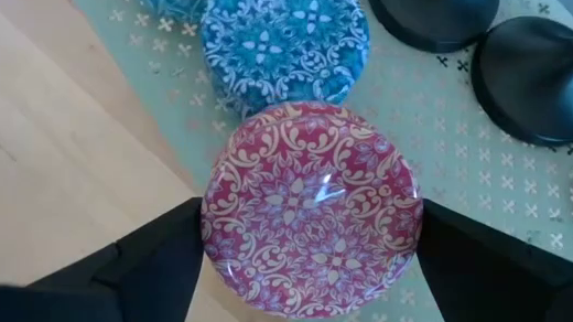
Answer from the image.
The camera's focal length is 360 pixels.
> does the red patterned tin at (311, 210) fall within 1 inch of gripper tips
yes
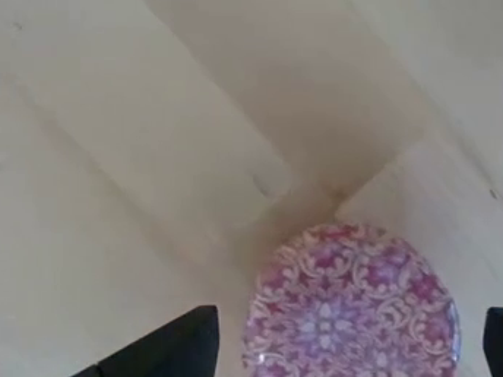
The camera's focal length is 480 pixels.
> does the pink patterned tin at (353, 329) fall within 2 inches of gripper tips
yes
